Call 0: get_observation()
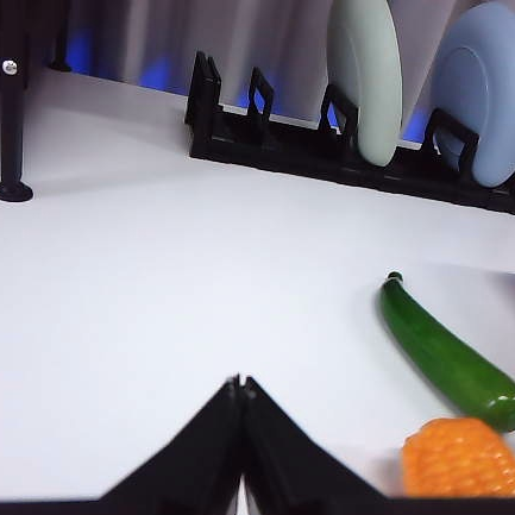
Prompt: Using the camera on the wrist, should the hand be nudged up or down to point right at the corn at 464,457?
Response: Down

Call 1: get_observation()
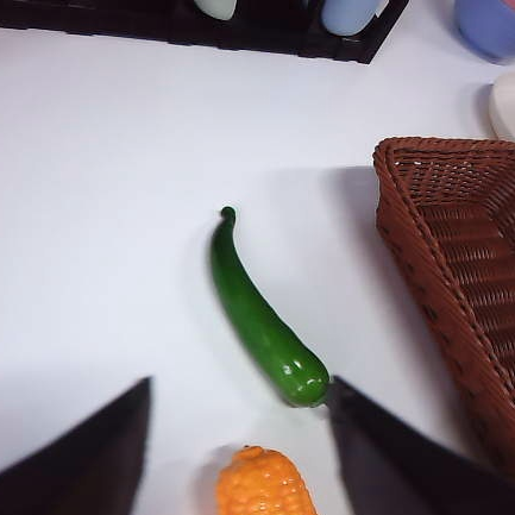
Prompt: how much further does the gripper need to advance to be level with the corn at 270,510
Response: Approx. 3.5 inches

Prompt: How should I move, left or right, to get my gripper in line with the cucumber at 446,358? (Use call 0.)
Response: Right

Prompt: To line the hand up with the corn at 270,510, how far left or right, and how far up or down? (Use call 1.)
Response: Right 0.6 inches; down 4.6 inches

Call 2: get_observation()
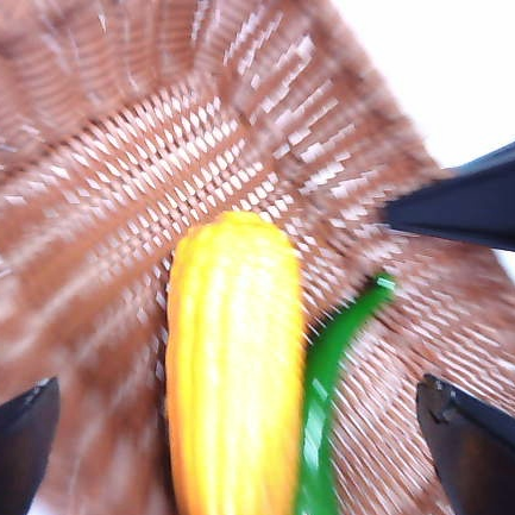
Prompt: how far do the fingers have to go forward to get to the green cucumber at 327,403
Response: Approx. 3.4 inches

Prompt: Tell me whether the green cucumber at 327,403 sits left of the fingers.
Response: No

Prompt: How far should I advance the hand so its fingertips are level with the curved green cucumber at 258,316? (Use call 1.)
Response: Approx. 8.0 inches

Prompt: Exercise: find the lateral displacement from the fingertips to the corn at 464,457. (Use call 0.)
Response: Right 3.5 inches

